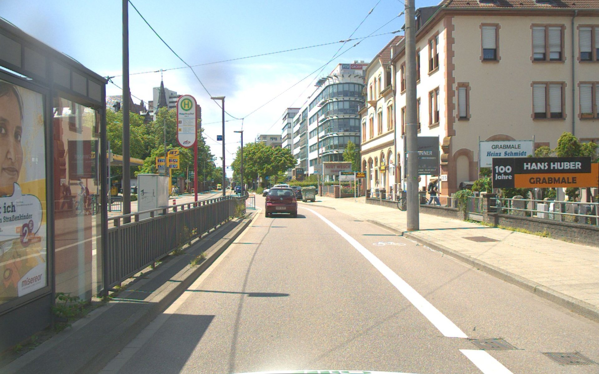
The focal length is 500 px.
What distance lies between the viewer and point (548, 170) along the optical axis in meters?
17.3

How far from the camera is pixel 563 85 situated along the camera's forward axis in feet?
101

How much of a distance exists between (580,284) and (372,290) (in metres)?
3.01

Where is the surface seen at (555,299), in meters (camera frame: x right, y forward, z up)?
(3.49, 7.02, -1.53)

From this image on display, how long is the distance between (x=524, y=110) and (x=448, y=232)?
18.5 meters

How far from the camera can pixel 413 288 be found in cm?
766

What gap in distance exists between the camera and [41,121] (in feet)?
15.1

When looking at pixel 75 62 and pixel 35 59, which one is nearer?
pixel 35 59

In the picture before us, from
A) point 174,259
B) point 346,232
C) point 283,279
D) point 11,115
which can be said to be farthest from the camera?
point 346,232

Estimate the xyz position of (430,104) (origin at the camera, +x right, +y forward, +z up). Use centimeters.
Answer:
(836, 3356, 508)

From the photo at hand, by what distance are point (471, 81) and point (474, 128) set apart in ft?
8.96

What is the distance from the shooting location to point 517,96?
30533mm

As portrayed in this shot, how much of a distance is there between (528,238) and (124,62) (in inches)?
413

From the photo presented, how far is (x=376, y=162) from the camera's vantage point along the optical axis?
5081 centimetres

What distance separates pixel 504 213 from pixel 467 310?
35.0 ft

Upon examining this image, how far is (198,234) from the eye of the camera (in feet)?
41.3

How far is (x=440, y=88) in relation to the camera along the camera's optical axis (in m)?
31.2

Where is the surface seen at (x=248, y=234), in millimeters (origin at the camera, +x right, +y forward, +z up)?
(-1783, 16159, -1534)

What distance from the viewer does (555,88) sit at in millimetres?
30904

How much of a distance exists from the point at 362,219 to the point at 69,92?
2020 cm

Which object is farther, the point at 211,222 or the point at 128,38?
the point at 211,222

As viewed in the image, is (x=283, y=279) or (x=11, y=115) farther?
(x=283, y=279)

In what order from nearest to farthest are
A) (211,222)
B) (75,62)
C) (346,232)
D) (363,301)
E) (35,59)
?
1. (35,59)
2. (75,62)
3. (363,301)
4. (211,222)
5. (346,232)
